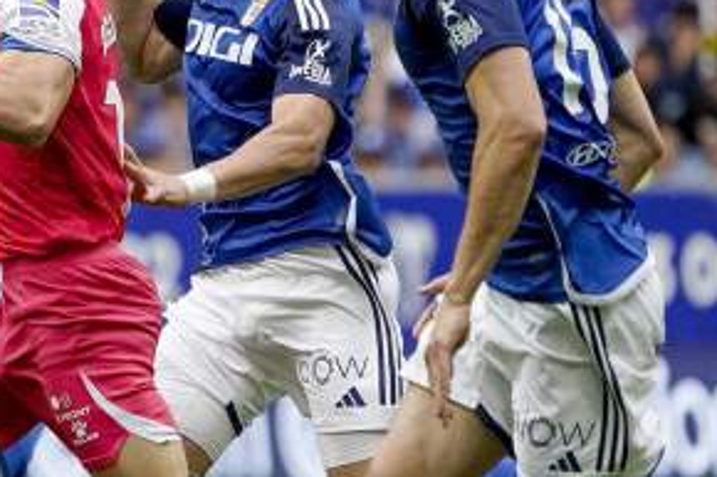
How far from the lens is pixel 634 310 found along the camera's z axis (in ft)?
55.1

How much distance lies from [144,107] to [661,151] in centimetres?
3041

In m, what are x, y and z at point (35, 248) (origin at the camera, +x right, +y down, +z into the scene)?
(-0.91, 0.03, 17.66)

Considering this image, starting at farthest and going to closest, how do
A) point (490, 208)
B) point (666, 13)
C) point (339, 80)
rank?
point (666, 13) > point (339, 80) > point (490, 208)

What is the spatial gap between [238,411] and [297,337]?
39 cm

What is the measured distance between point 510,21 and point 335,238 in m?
3.78

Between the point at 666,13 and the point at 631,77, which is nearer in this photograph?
the point at 631,77

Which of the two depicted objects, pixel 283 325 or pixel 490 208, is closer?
pixel 490 208

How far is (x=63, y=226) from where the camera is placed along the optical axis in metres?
17.6

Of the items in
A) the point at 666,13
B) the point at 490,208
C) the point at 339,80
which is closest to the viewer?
the point at 490,208

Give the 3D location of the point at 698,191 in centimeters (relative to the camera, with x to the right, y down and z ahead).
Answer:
(248, -34, 4563)

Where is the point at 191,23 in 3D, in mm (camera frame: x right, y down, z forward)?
(-535, -690, 20059)

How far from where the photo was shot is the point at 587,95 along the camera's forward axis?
16.8m

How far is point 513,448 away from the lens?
17.0 meters

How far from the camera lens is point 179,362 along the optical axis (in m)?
19.8

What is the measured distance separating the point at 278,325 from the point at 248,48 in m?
0.88

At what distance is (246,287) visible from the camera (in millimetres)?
19747

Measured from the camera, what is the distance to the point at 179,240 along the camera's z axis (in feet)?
143

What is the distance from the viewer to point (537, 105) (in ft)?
51.8

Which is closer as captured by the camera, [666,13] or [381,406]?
[381,406]

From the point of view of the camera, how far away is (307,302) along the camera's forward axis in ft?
64.2

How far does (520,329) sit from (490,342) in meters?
0.16

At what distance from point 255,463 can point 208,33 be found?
21926mm
